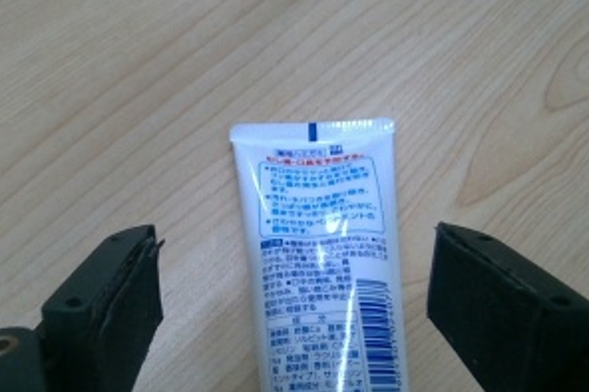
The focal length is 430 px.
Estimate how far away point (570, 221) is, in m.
0.158
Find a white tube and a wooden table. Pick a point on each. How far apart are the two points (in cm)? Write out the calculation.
White tube: pixel (331, 297), depth ≈ 14.4 cm
Wooden table: pixel (30, 110), depth ≈ 17.8 cm
Offset across the image ≈ 13.9 cm
Depth offset = 17.8 - 14.4 = 3.4 cm
Total distance = sqrt(offset across the image^2 + depth offset^2) = sqrt(13.9^2 + 3.4^2) = 14.3 cm
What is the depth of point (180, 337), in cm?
15.1
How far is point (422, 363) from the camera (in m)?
0.146
